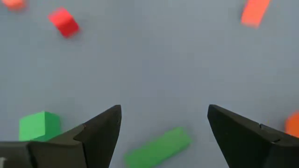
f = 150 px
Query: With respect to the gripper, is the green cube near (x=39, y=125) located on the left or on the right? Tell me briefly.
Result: I'd say left.
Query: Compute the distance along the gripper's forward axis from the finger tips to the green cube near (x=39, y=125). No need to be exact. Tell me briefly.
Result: The green cube near (x=39, y=125) is 5 cm ahead.
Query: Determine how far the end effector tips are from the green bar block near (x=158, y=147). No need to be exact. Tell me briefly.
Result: 8 cm.
